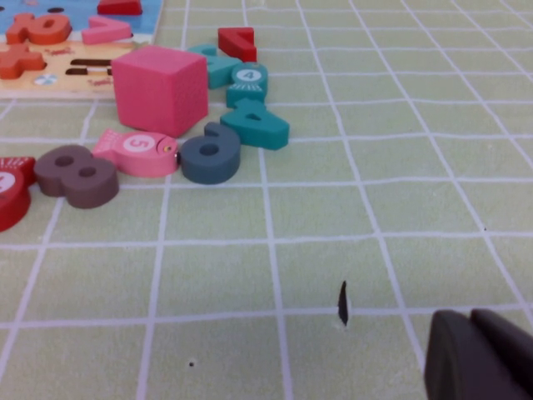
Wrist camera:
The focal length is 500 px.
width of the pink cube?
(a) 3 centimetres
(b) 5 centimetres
b
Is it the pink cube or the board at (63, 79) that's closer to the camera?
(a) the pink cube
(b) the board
a
